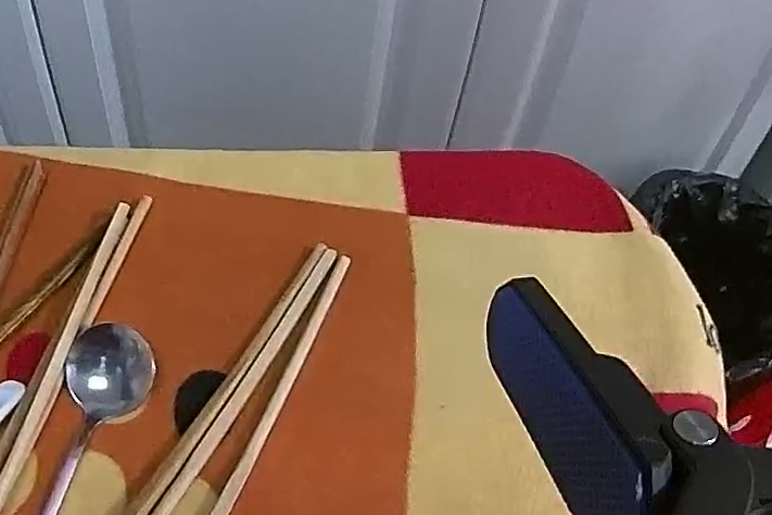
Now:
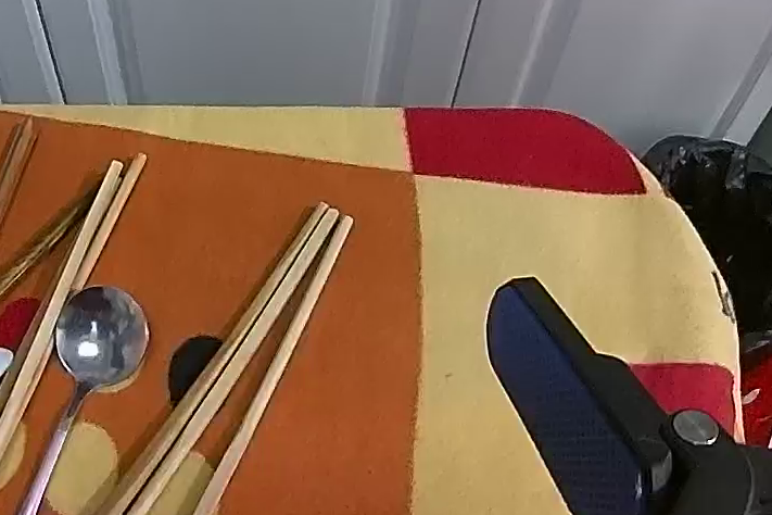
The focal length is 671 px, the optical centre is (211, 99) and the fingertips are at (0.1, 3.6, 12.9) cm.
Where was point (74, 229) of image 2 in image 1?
[83, 268]
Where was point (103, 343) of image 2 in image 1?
[112, 377]
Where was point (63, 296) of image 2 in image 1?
[73, 332]
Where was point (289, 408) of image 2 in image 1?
[290, 438]
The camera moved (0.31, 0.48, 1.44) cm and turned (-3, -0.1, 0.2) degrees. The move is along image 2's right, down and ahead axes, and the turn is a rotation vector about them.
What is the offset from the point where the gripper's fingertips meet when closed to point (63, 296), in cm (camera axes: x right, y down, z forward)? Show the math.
In image 1: (73, 332)
Lens distortion: large, but it mostly cancels out here
Corrected for the turn = (73, 332) rotated by (3, 0.1, -0.2) degrees = (77, 294)
Disparity in x = 77 - 63 = 14 px
Pixels from centre = 77 - 211 = -134 px
Depth = (focal length · move right - pixels from centre · move ahead) / disparity = (671 · 0.31 - (-134) · 1.44) / 14 = (208.01 - (-192.96)) / 14 = 400.97 / 14 = 28.6 cm
Right of the camera ≈ -6.6 cm
Down from the camera ≈ 8.8 cm
From the fingertips = (right, down, depth) - fingertips = (-6.6, 8.8, 28.6) - (0.1, 3.6, 12.9) = (-6.7, 5.2, 15.7) cm
Is that point where the fingertips would close? no
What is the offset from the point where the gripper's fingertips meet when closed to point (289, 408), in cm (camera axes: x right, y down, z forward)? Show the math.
In image 1: (290, 438)
Lens distortion: too large to triangulate
Estimated depth ≈ 24.7 cm
Right of the camera ≈ 3.1 cm
Down from the camera ≈ 12.4 cm
From the fingertips = (right, down, depth) - fingertips = (3.1, 12.4, 24.7) - (0.1, 3.6, 12.9) = (3.0, 8.8, 11.8) cm
Is that point where the fingertips would close? no
